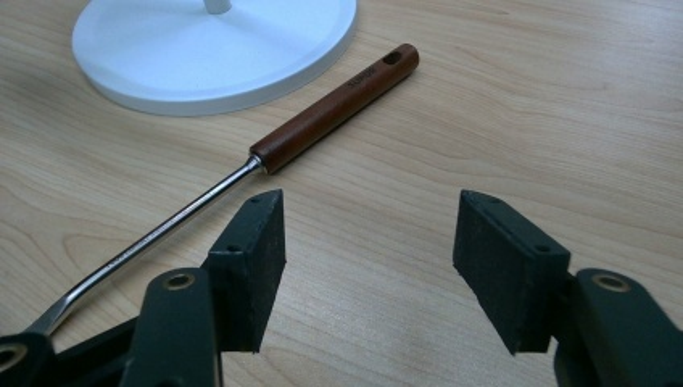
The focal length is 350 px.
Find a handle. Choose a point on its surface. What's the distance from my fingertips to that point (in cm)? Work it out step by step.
Where the fingertips would meet: pixel (368, 214), depth ≈ 11.2 cm
Handle: pixel (319, 120), depth ≈ 19.0 cm
Ahead = object depth - fingertip depth = 19.0 - 11.2 = 7.8 cm
Right of the fingertips ≈ -2.0 cm
Down from the fingertips ≈ -4.6 cm
Distance = sqrt(ahead^2 + right^2 + down^2) = sqrt(7.8^2 + (-2.0)^2 + (-4.6)^2) = 9.3 cm
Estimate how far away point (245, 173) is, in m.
0.175
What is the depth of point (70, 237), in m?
0.171
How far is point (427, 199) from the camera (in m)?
0.177
